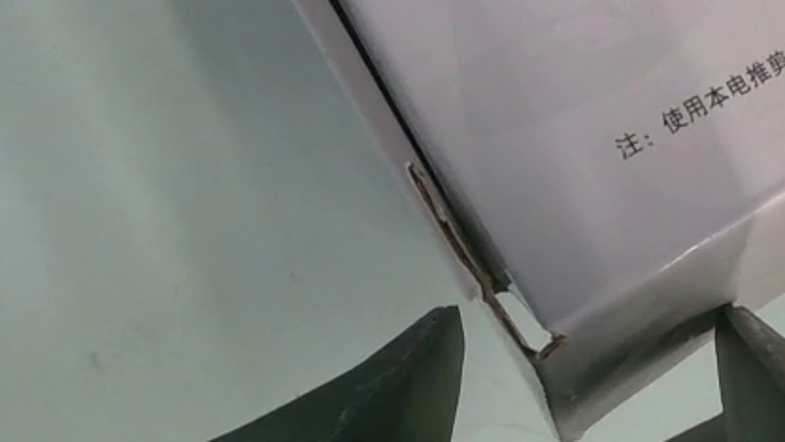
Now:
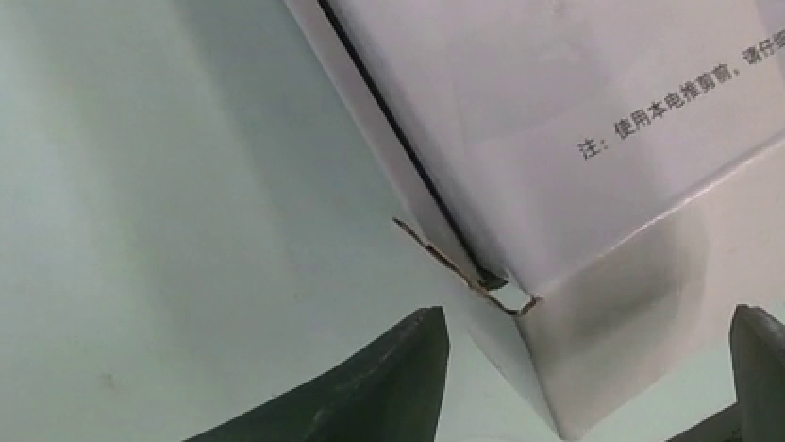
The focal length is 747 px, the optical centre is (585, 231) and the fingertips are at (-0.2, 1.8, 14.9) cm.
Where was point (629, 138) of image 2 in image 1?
[680, 132]
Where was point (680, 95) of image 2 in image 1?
[745, 79]
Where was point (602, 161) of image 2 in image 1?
[646, 160]
